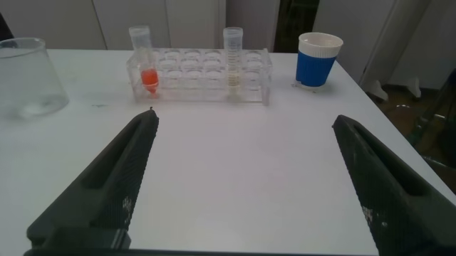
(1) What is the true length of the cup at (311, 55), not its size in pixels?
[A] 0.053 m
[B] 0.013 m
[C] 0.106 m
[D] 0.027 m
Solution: C
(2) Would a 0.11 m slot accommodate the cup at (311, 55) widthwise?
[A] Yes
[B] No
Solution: A
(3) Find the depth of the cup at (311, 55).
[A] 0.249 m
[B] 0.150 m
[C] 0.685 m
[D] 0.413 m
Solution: D
